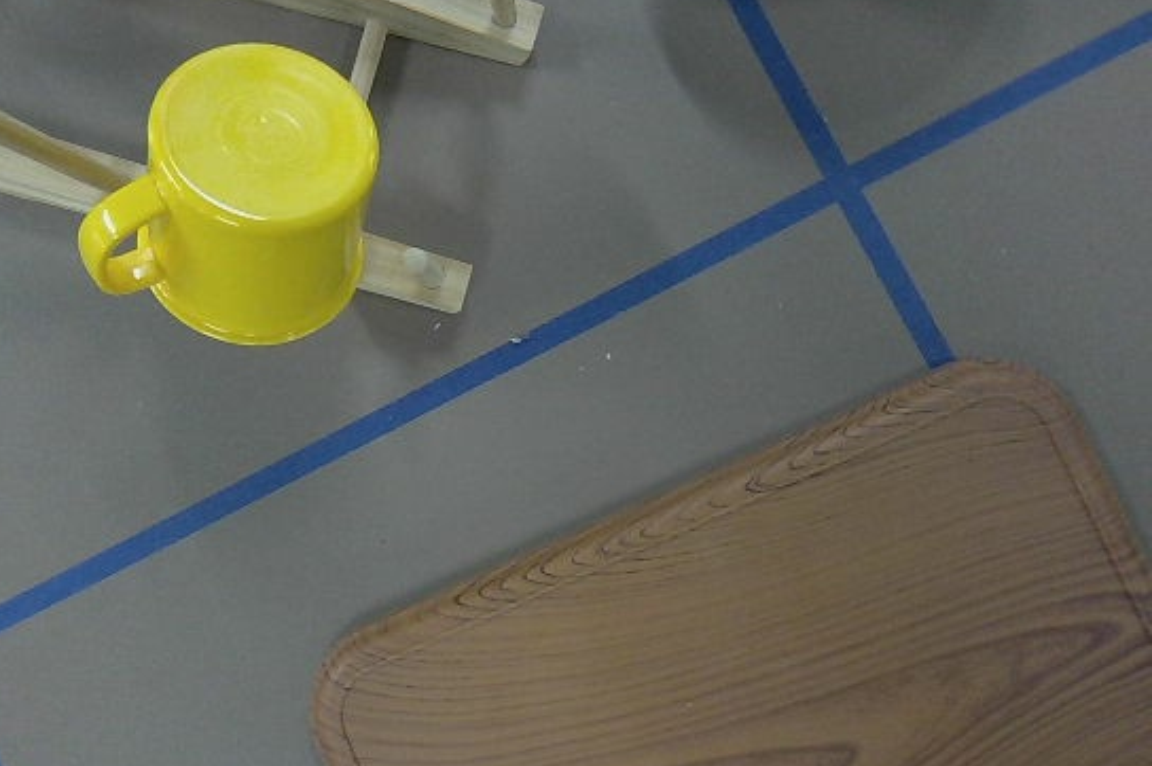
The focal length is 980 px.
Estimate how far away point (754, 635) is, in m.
0.35
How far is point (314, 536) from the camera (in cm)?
38.3
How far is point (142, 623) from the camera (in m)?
0.39
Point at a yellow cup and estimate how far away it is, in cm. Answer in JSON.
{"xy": [246, 214], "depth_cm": 27.3}
